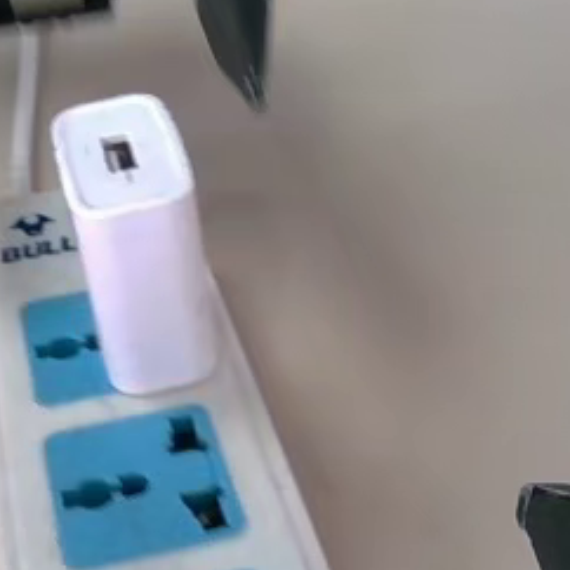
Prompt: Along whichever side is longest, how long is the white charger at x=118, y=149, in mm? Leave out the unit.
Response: 60

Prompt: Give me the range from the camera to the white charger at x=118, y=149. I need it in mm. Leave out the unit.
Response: 176

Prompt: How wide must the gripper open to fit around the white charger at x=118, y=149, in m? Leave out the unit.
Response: 0.022

